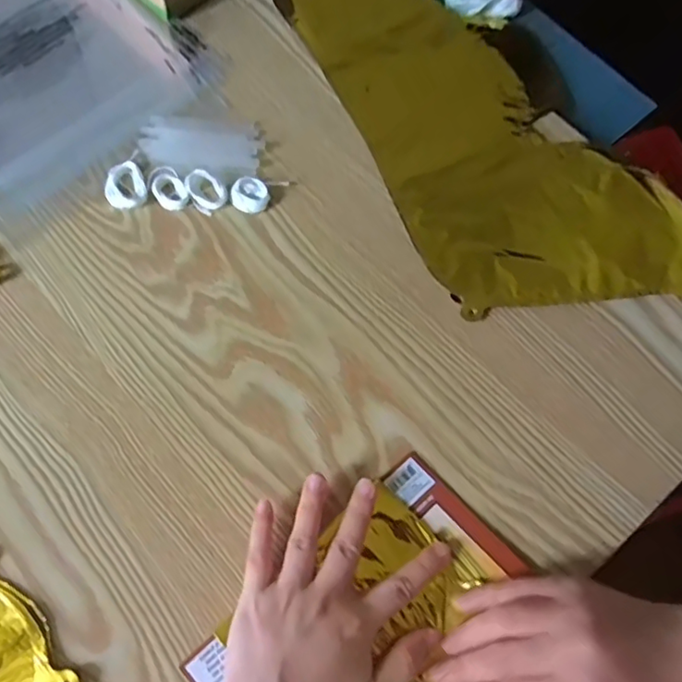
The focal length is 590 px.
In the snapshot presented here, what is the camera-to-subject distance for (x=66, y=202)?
443 millimetres

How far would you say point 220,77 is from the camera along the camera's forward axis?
0.499 metres

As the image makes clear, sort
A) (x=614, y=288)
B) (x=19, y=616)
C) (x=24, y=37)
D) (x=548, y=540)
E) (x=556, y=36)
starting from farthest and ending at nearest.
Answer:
(x=556, y=36), (x=24, y=37), (x=614, y=288), (x=548, y=540), (x=19, y=616)

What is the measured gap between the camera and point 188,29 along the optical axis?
52.1 cm

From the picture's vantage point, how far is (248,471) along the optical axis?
0.369 m

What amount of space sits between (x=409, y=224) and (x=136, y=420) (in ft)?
0.802

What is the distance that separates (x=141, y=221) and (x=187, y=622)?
0.283 metres

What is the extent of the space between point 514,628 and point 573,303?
23.7 cm

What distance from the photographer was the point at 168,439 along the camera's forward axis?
1.225 ft

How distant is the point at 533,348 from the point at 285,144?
24.5cm

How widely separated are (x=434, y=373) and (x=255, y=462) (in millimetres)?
138

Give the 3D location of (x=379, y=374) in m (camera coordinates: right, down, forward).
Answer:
(0.025, 0.026, 0.406)

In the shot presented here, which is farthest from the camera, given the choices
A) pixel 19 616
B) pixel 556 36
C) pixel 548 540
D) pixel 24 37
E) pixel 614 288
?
pixel 556 36

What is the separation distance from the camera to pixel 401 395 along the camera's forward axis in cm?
40.1

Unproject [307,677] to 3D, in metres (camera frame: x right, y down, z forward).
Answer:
(-0.018, 0.176, 0.285)

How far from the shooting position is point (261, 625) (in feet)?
1.007

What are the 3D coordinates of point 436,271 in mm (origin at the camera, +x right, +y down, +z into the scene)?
(68, -47, 442)

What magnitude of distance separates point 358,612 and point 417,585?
4.1 cm

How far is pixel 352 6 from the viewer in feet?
1.775

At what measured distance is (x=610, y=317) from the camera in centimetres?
44.1

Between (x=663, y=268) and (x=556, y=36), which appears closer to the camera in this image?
(x=663, y=268)

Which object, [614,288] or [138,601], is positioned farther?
[614,288]

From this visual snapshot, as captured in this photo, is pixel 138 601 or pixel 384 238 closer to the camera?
pixel 138 601
